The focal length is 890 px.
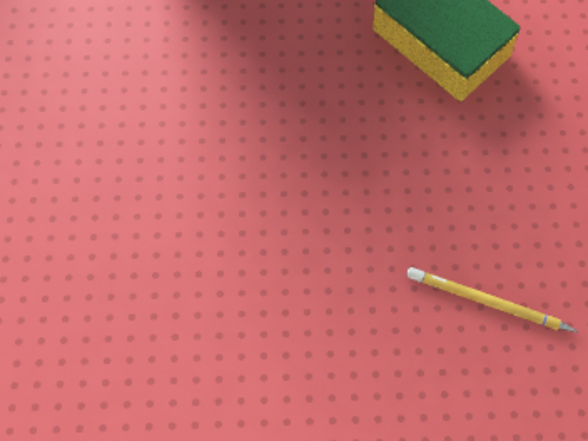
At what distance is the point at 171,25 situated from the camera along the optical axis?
744 mm

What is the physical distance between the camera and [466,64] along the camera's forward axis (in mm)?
676

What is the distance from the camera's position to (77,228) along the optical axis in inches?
26.56

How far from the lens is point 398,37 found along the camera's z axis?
712mm

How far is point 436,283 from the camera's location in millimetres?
641

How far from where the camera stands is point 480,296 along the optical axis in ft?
2.09
